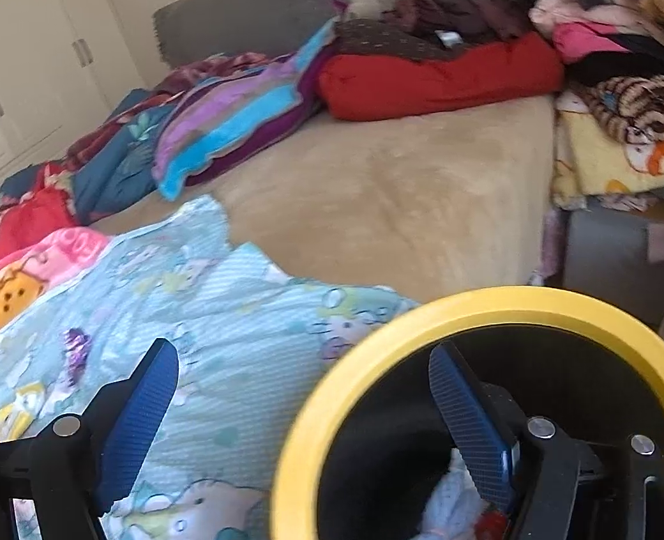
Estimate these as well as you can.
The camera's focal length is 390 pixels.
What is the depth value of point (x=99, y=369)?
about 15.1 inches
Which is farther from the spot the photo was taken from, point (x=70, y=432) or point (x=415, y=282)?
point (x=415, y=282)
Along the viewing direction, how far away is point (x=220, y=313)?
about 14.8 inches
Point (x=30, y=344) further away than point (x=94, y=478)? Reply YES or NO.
YES
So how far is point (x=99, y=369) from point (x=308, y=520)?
about 12.8 inches
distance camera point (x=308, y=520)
about 7.2 inches
